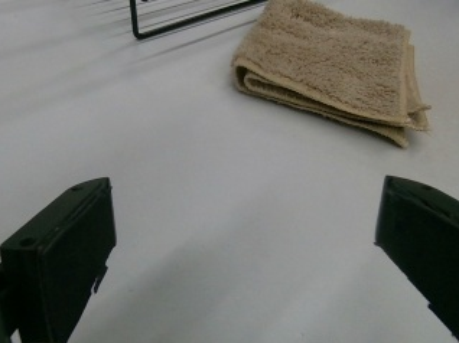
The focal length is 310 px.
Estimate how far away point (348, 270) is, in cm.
14.8
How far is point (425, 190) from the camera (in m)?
0.083
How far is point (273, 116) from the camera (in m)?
0.209
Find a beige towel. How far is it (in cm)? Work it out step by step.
Position in the image: (324, 61)
Endpoints: (248, 33), (417, 91)
Size in the image = √((417 - 248)² + (91 - 33)²) = 179 px
Real size ≈ 12.9 cm
Depth = focal length × real size / size in the image = 310 × 12.9 / 179 = 22.3 cm
